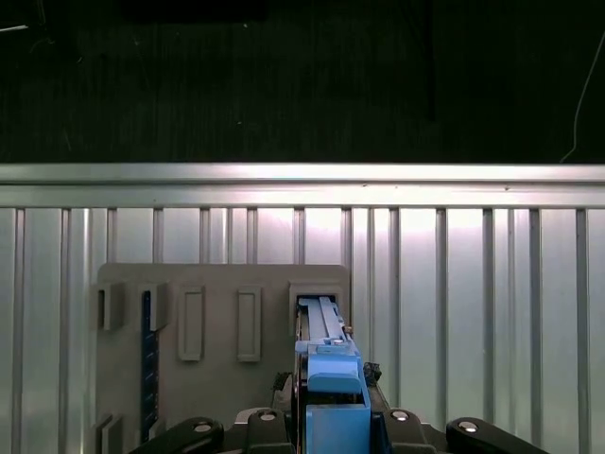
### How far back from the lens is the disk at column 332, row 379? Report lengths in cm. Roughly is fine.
Estimated at 12 cm.

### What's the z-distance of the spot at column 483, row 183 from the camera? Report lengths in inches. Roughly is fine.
That's 12 in.

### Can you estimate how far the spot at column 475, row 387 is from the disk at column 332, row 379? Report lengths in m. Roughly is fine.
That's roughly 0.24 m.

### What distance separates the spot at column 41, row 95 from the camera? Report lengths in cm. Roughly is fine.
Roughly 115 cm from the viewpoint.

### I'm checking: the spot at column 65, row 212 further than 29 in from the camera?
no

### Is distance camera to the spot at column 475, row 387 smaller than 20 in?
yes

